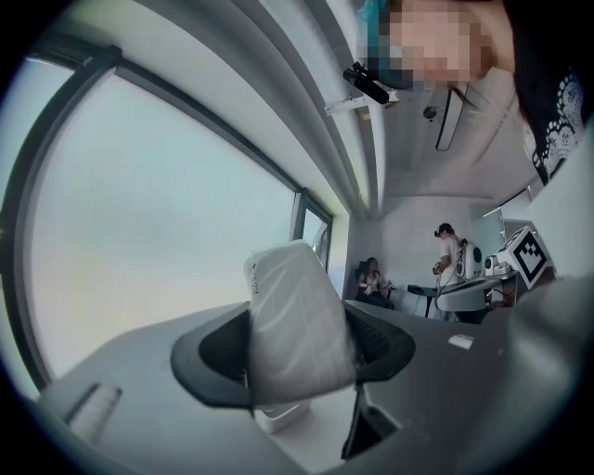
Less than 40 centimeters from the camera: is that where point (232, 247) is?
[A] No
[B] Yes
A
Please compare point (410, 237) and point (253, 153) and say which is nearer to the camera.
[A] point (410, 237)
[B] point (253, 153)
B
For this image, determine the depth of point (388, 262).
[A] 121.1 centimeters
[B] 238.2 centimeters
B
How far is point (277, 288) from me, looking through this camera?
[A] 18.4 centimeters
[B] 9.6 centimeters
B
Compute the depth of point (340, 144) in camera coordinates.
[A] 154.6 centimeters
[B] 100.2 centimeters
B
Tell me the distance between the camera and point (389, 157).
[A] 28.5 centimeters
[B] 245.8 centimeters
[C] 58.5 centimeters
[D] 119.9 centimeters
B
Estimate, in the real 3D scene, the distance from point (340, 144) to point (389, 157).
[A] 235.5 centimeters
[B] 78.2 centimeters
[C] 135.7 centimeters
[D] 45.1 centimeters
A
